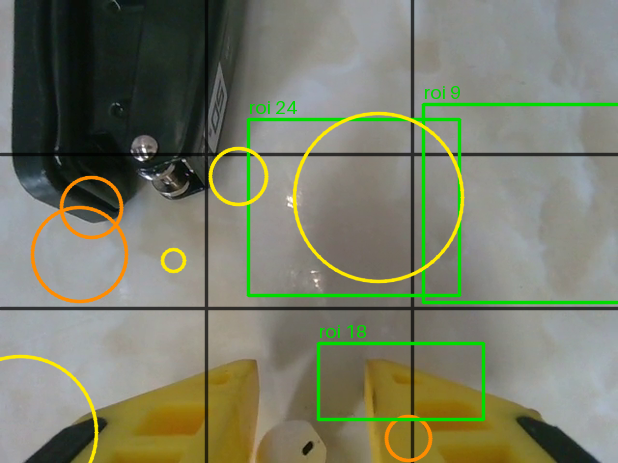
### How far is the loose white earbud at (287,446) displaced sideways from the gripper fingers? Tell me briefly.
0.2 inches left.

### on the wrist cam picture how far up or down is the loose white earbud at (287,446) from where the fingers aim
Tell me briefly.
The loose white earbud at (287,446) is 0.3 inches down.

